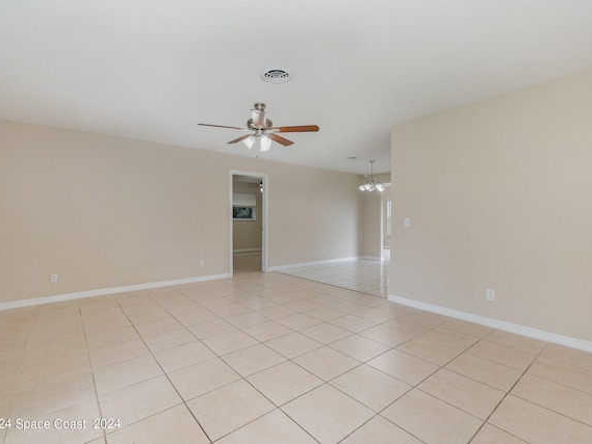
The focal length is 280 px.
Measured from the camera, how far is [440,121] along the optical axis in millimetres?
3465

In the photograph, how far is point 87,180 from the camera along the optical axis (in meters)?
4.36

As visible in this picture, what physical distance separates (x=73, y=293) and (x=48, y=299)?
28 cm

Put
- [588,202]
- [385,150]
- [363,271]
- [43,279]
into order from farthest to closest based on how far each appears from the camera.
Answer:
[363,271], [385,150], [43,279], [588,202]

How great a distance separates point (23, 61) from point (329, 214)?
20.1 ft

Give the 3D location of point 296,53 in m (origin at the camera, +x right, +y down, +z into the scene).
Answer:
(0.00, -1.38, 2.25)

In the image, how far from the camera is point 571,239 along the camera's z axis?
8.31 ft

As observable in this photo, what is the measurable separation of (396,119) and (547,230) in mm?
2153

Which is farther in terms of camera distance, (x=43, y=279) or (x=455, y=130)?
(x=43, y=279)

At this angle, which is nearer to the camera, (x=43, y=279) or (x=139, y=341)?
(x=139, y=341)

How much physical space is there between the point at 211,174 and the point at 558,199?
520 cm

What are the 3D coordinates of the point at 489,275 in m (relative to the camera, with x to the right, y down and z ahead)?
(2.20, 0.60, 3.04)

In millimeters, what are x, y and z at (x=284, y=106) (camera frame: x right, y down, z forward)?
(-130, -1377, 3290)

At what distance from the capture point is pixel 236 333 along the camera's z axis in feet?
9.55

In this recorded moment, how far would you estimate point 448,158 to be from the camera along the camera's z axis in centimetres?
340

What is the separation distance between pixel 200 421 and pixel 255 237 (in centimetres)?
841

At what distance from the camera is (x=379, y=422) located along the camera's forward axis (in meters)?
1.59

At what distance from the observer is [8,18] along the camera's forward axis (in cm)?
192

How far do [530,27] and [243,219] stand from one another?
858cm

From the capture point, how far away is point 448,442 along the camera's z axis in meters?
1.44

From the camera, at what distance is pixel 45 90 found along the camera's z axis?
118 inches

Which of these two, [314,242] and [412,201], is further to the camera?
[314,242]

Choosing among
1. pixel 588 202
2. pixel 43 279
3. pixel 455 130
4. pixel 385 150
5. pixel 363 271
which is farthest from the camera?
pixel 363 271
